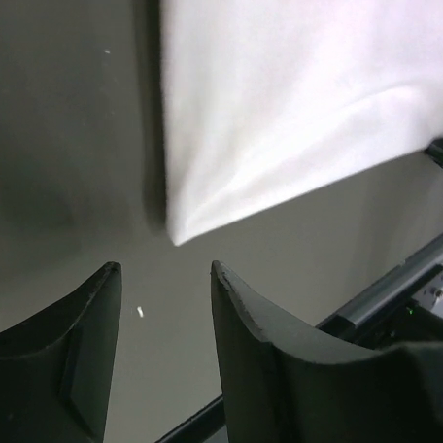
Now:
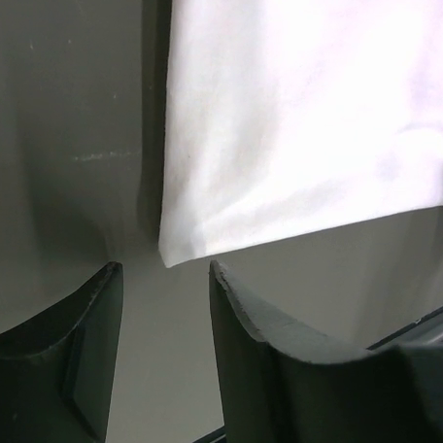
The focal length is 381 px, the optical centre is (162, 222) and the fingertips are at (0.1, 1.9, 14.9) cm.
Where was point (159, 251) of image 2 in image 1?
[166, 231]
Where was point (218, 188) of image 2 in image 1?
[216, 172]
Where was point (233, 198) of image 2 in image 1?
[230, 177]
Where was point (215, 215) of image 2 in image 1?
[216, 196]
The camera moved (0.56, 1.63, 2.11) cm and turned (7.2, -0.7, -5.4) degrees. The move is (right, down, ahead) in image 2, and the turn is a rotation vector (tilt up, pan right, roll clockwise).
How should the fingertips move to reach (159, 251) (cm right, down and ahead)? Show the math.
In image 1: (166, 231)
Lens distortion: small
Without the rotation = (166, 231) rotated by (-7.2, 0.7, 5.4) degrees = (168, 280)
Shift in y = 280 - 251 = 29 px
Pixels from centre = 280 - 222 = 58 px
Depth = (focal length * move down - pixels from centre * move ahead) / shift = (381 * 1.63 - 58 * 2.11) / 29 = (621.03 - 122.38) / 29 = 498.65 / 29 = 17.2 cm
Right of the camera = (x - centre x) * depth / focal length = (159 - 162) * 17.2 / 381 = -0.1 cm
Down from the camera = (y - centre y) * depth / focal length = (251 - 222) * 17.2 / 381 = 1.3 cm
From the fingertips = (right, down, depth) - fingertips = (-0.1, 1.3, 17.2) - (0.1, 1.9, 14.9) = (-0.2, -0.6, 2.3) cm
If I closed now, would that point be between the fingertips? no
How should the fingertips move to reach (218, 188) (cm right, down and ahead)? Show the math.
In image 1: (216, 172)
Lens distortion: small
Without the rotation = (216, 172) rotated by (-7.2, 0.7, 5.4) degrees = (223, 226)
Shift in y = 226 - 188 = 38 px
Pixels from centre = 226 - 222 = 4 px
Depth = (focal length * move down - pixels from centre * move ahead) / shift = (381 * 1.63 - 4 * 2.11) / 38 = (621.03 - 8.44) / 38 = 612.59 / 38 = 16.1 cm
Right of the camera = (x - centre x) * depth / focal length = (218 - 162) * 16.1 / 381 = 2.4 cm
Down from the camera = (y - centre y) * depth / focal length = (188 - 222) * 16.1 / 381 = -1.4 cm
From the fingertips = (right, down, depth) - fingertips = (2.4, -1.4, 16.1) - (0.1, 1.9, 14.9) = (2.3, -3.3, 1.2) cm
If I closed now, would that point be between the fingertips? no
